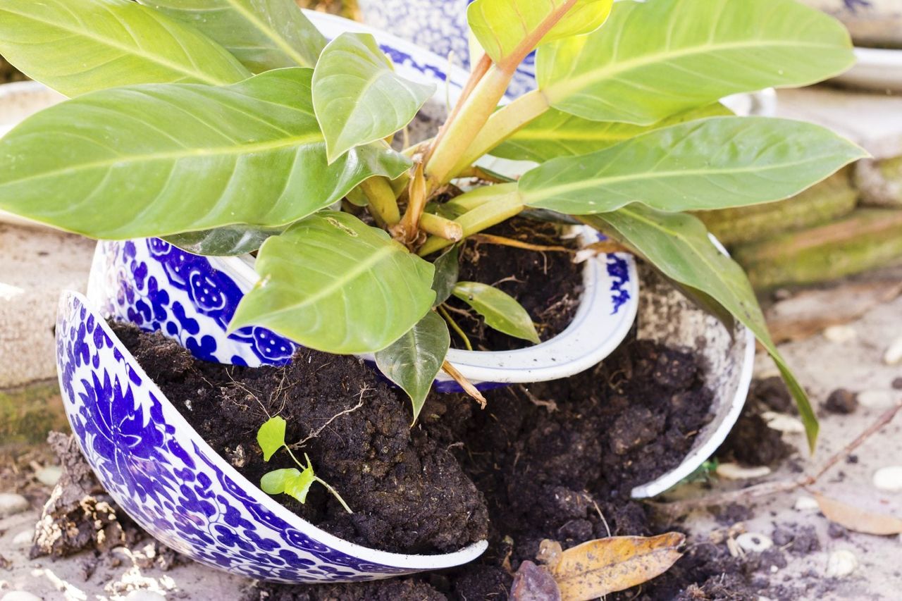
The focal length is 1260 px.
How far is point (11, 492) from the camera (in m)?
0.76
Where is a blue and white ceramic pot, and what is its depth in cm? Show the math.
Location: (203, 317)
Endpoints: (68, 414), (750, 338)
Span in the image = √((750 - 68)² + (414 - 338)²) = 686 px
Real span ≈ 34.7 cm
Depth = focal length × real span / span in the image = 1260 × 34.7 / 686 = 63.7 cm
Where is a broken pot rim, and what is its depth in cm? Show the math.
Location: (254, 489)
Endpoints: (60, 301), (442, 568)
Span in the image = √((442 - 60)² + (568 - 301)²) = 466 px
Real span ≈ 22.4 cm
Depth = focal length × real span / span in the image = 1260 × 22.4 / 466 = 60.6 cm
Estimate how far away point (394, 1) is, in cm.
89.4
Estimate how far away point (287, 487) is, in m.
0.60
